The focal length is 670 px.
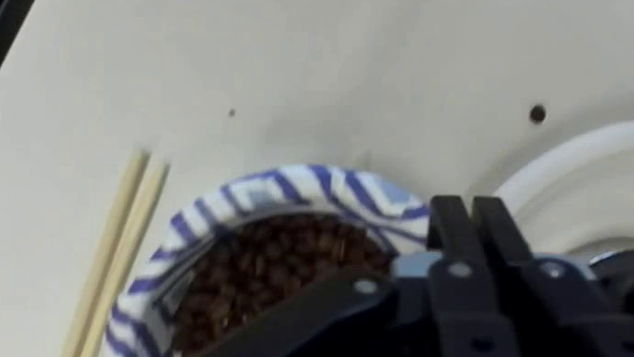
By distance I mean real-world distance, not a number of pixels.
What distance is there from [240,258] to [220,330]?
3.2cm

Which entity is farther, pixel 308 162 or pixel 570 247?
pixel 570 247

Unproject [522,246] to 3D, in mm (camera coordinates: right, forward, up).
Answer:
(43, 139, -14)

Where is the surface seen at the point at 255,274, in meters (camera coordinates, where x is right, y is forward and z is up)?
(-0.024, 0.268, -0.038)

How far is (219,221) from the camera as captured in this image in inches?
9.43

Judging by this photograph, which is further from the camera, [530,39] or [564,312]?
[530,39]

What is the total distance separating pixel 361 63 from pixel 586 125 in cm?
11.3

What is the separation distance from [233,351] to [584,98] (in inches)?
10.05

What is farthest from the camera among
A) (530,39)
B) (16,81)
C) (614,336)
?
(530,39)

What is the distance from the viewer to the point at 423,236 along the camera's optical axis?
0.855 feet

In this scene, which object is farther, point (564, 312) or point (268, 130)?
point (268, 130)

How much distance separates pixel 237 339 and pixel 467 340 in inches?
1.40

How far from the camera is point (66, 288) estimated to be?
0.902 ft

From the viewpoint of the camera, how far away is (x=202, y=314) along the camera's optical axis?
271 mm

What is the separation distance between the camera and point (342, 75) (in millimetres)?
284

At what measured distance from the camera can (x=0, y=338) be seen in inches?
10.76

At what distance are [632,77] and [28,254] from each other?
278 millimetres

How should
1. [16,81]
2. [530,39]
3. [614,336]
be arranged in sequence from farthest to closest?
[530,39] > [16,81] > [614,336]

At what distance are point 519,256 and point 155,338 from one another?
0.166 metres

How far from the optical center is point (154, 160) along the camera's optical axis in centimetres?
27.4

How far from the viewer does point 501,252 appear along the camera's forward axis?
5.39 inches

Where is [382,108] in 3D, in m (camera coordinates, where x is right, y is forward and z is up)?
(0.029, 0.289, 0.030)

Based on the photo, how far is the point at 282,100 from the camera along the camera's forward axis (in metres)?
0.280
